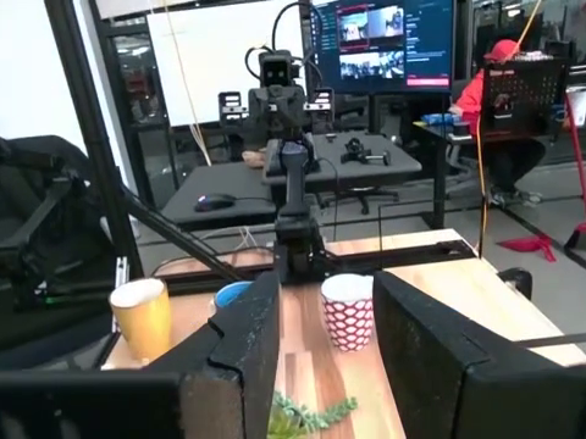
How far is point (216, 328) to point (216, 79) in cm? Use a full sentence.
The actual distance between point (216, 328) and point (216, 79) is close to 326.1 cm.
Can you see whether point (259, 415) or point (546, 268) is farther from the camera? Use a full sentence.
Between point (259, 415) and point (546, 268), the greater distance from the camera belongs to point (546, 268).
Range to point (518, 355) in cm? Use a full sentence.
Relative to the camera, point (518, 355) sits at a depth of 6.3 cm.
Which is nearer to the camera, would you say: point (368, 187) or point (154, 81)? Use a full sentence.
Of point (368, 187) and point (154, 81), nearest the camera position is point (368, 187).
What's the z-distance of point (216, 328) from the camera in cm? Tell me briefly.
The depth at point (216, 328) is 7.0 cm.
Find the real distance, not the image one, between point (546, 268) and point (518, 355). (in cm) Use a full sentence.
The actual distance between point (546, 268) and point (518, 355) is close to 282.9 cm.
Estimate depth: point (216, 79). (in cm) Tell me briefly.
Point (216, 79) is at a depth of 308.2 cm.
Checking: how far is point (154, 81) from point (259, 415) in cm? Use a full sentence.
Measured point to point, point (154, 81) and point (259, 415) are 352.2 cm apart.
